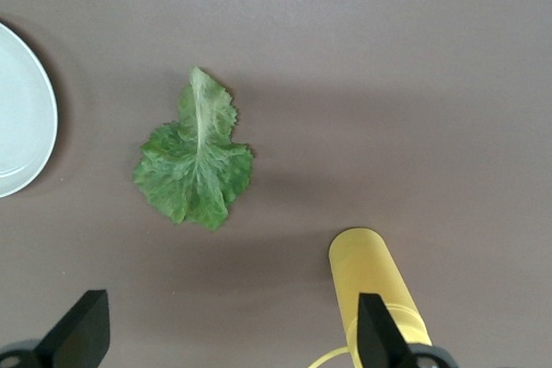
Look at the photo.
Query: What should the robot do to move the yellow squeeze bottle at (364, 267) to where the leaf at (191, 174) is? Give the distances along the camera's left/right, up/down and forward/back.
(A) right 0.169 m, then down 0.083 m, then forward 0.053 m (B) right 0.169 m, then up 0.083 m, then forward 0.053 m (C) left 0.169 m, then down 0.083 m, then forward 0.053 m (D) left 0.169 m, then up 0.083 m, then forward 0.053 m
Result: (D) left 0.169 m, then up 0.083 m, then forward 0.053 m
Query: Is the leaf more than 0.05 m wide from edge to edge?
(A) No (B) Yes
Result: (B) Yes
